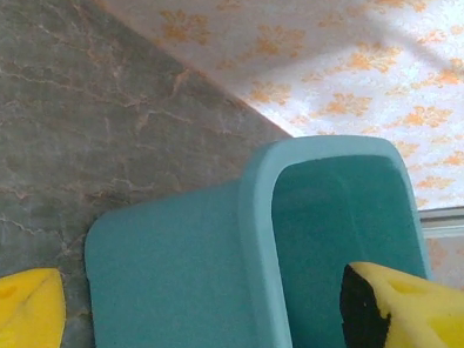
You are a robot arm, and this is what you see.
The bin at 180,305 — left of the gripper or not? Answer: Yep.
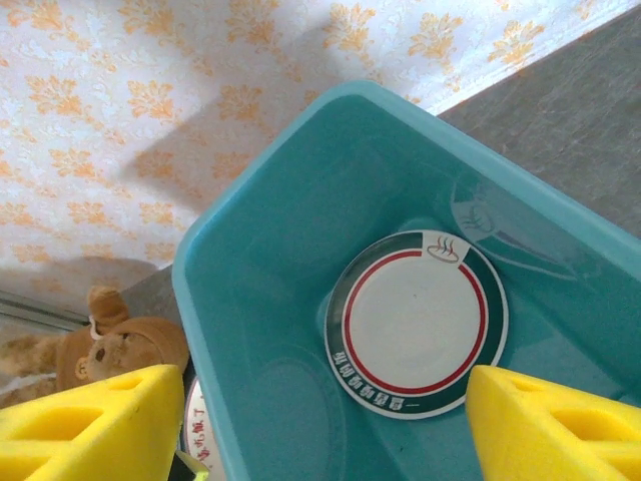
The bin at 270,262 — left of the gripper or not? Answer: Yep.
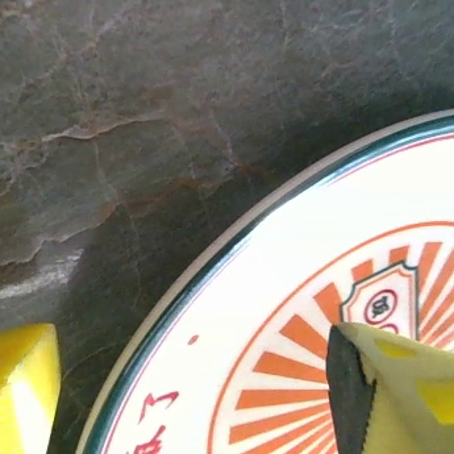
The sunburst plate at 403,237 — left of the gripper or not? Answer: Nope.
